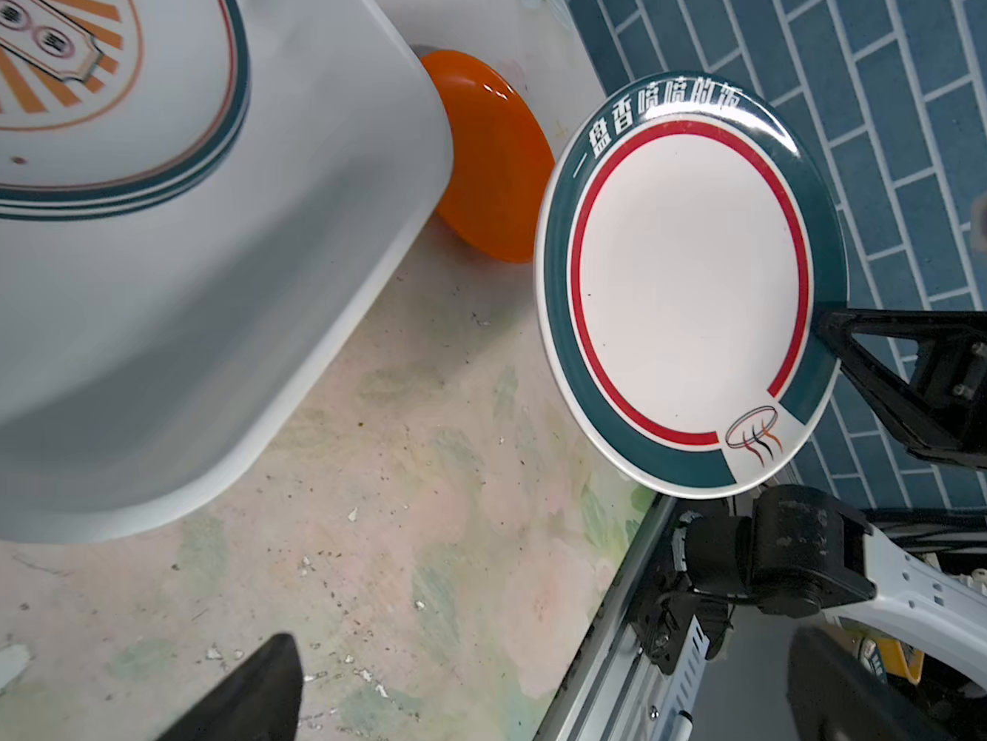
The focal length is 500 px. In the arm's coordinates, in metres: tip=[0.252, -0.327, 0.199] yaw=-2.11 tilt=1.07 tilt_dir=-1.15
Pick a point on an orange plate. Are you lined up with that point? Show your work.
Orange plate: at (495, 152)
Spot straight below the gripper: (224, 600)
Error right in the picture ≈ 0.130 m
Error up in the picture ≈ 0.295 m
Picture right, in the arm's axes = (cos(yaw), sin(yaw)) = (cos(-2.11), sin(-2.11)) = (-0.513, -0.858)
Picture up, in the arm's axes = (-sin(yaw), cos(yaw)) = (0.858, -0.513)
Move = error right * picture right + error up * picture up = 0.130 * (-0.513, -0.858) + 0.295 * (0.858, -0.513) = (0.186, -0.263) m
Target = tip + move = (0.252, -0.327) + (0.186, -0.263) = (0.438, -0.590) m
Length of the move = sqrt(0.186^2 + (-0.263)^2) = 0.322 m
Lined up (within 0.02 m)? 0.322 >= 0.02, so no
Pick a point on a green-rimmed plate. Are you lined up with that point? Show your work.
Green-rimmed plate: at (692, 269)
Spot straight below the gripper: (224, 600)
Error right in the picture ≈ 0.126 m
Error up in the picture ≈ 0.134 m
Picture right, in the arm's axes = (cos(yaw), sin(yaw)) = (cos(-2.11), sin(-2.11)) = (-0.513, -0.858)
Picture up, in the arm's axes = (-sin(yaw), cos(yaw)) = (0.858, -0.513)
Move = error right * picture right + error up * picture up = 0.126 * (-0.513, -0.858) + 0.134 * (0.858, -0.513) = (0.050, -0.177) m
Target = tip + move = (0.252, -0.327) + (0.050, -0.177) = (0.302, -0.504) m
Length of the move = sqrt(0.050^2 + (-0.177)^2) = 0.184 m
Lined up (within 0.02 m)? 0.184 >= 0.02, so no
